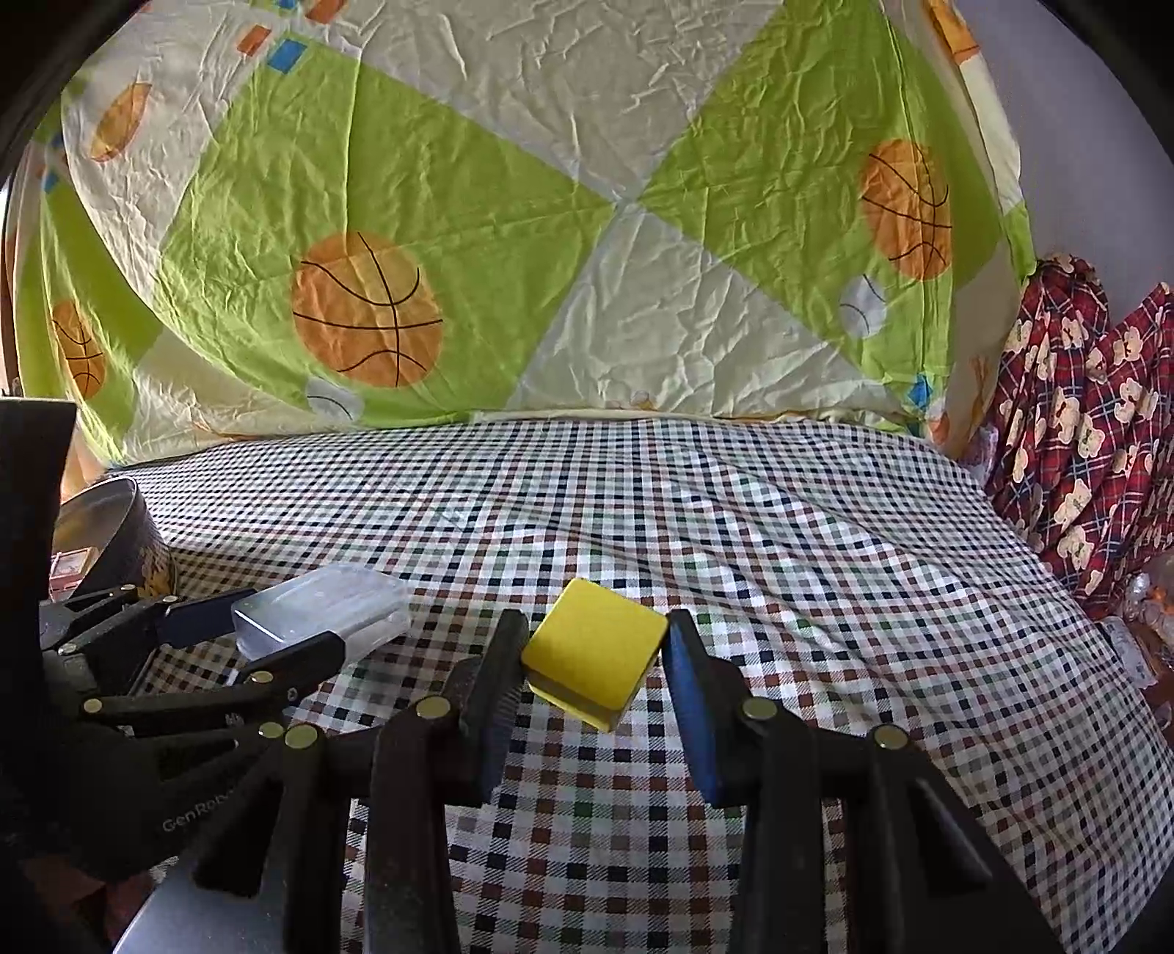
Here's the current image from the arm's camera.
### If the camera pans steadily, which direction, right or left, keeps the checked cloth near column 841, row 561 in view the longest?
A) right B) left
A

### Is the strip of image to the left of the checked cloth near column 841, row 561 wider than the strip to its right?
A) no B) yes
B

